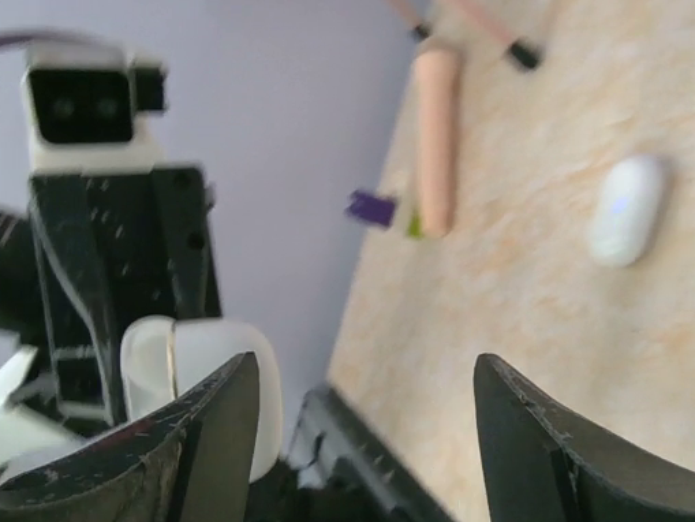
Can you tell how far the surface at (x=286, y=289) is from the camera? Approx. 33.8 in.
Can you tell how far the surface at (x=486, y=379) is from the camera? Approx. 5.2 in.
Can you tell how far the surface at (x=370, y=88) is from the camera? Approx. 33.9 in.
